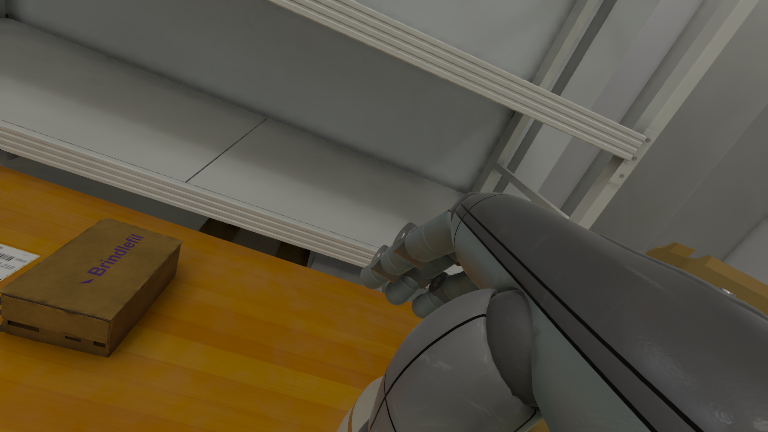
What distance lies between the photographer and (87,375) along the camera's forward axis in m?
0.433

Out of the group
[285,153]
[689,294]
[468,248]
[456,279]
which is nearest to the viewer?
[689,294]

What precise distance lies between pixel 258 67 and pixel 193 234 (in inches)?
25.03

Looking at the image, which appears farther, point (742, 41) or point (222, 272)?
point (742, 41)

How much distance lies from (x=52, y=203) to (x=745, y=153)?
95.81 inches

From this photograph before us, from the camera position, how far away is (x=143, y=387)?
17.55 inches

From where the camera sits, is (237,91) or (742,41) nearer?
(237,91)

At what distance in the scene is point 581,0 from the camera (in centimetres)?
101.5

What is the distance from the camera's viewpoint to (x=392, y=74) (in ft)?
3.732

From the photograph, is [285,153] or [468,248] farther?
[285,153]

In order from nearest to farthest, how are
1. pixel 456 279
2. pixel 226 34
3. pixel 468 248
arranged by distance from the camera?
pixel 468 248
pixel 456 279
pixel 226 34

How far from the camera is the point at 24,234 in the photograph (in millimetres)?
567

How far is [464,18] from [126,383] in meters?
1.141

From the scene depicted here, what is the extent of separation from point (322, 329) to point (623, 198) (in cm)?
210.3

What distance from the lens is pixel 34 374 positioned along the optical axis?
41.3cm

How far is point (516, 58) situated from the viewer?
3.682 feet

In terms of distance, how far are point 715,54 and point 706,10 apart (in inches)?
80.88

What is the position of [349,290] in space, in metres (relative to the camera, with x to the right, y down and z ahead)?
(-0.071, 0.154, 0.758)

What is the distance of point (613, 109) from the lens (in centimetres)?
230.7

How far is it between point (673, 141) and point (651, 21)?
739 mm

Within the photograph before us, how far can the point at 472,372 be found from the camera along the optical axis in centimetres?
8.1

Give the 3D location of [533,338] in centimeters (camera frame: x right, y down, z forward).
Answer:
(3.1, 2.6, 7.7)

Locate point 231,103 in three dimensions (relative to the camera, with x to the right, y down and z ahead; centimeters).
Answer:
(-48.6, -35.9, 116.9)
